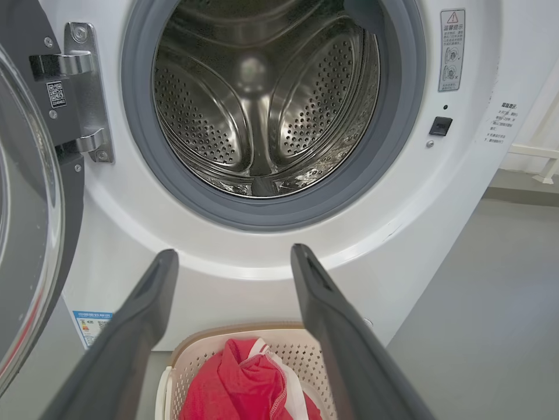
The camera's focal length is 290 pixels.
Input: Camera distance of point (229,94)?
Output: approximately 57 cm
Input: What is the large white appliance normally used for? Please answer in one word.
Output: Laundry
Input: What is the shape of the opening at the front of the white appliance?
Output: The opening is circular.
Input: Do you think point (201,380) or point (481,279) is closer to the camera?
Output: point (201,380)
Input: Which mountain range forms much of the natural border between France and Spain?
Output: The Pyrenees form much of the natural border between France and Spain.
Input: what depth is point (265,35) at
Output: approximately 51 cm
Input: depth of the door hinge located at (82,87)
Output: approximately 25 cm
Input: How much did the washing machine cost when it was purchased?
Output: The photo does not show what the washing machine cost, so I cannot tell.
